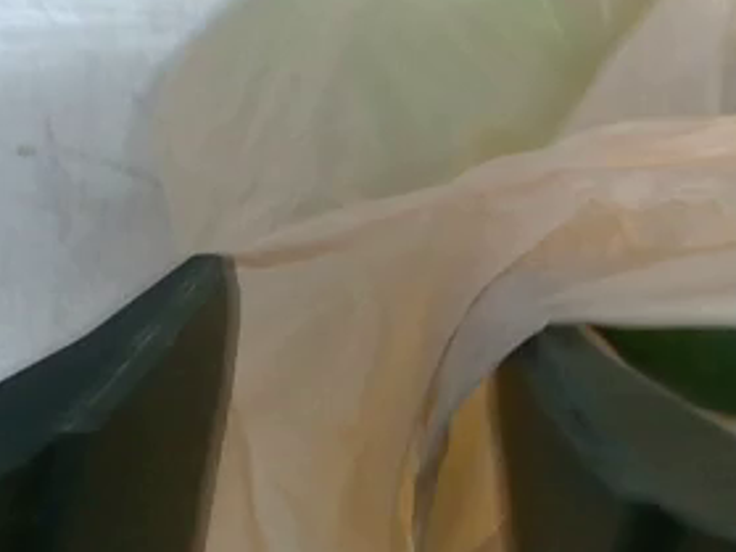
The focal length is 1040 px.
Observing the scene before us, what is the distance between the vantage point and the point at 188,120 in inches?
10.51

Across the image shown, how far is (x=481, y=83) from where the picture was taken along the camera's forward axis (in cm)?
24.8

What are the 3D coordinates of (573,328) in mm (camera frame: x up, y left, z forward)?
(-6, -23, 115)

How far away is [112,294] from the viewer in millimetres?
273

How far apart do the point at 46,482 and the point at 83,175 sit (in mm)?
195

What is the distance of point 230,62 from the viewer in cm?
26.7

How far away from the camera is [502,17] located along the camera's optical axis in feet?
0.821

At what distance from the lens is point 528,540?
0.349ft

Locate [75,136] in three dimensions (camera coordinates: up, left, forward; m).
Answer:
(0.036, 0.074, 0.261)

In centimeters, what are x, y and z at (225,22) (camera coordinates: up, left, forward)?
(6.6, 3.7, 26.5)

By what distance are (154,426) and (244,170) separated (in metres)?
0.162

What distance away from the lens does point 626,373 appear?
10.3 cm

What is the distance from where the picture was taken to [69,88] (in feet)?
0.848

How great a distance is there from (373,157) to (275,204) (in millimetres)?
28

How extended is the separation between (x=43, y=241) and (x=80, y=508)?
0.624ft

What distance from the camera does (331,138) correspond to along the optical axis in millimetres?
258
